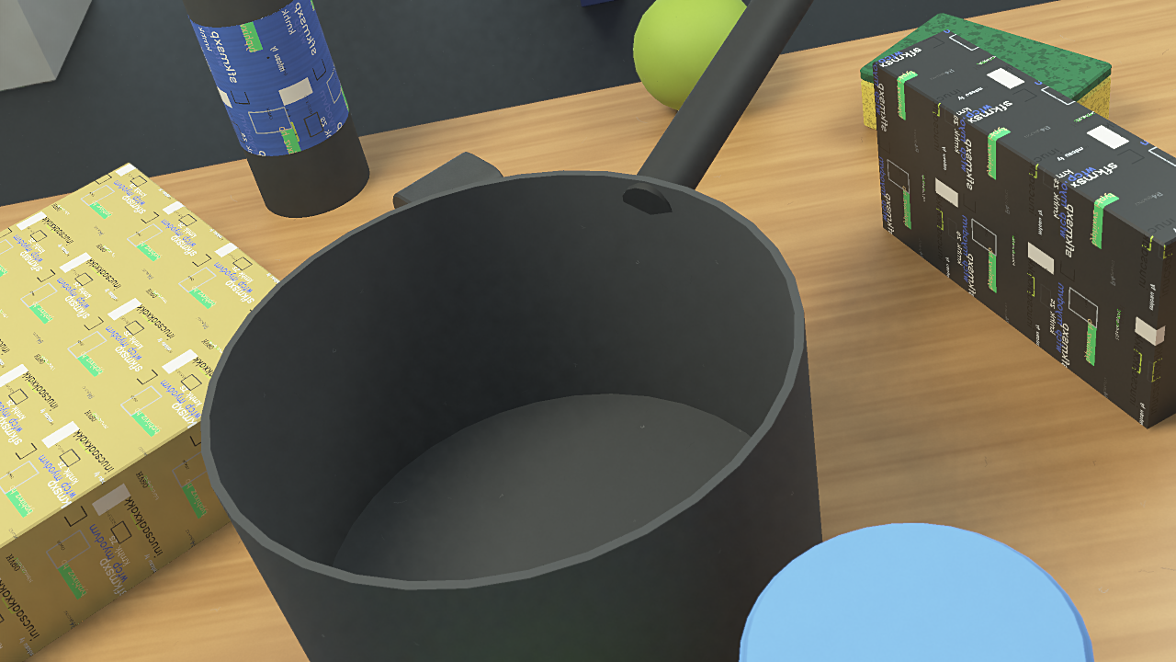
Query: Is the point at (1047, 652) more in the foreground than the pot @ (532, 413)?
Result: yes
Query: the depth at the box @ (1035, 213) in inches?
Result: approximately 21.4 in
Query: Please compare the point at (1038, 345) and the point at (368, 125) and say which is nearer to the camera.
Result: the point at (1038, 345)
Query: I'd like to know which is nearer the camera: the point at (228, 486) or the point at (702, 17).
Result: the point at (228, 486)
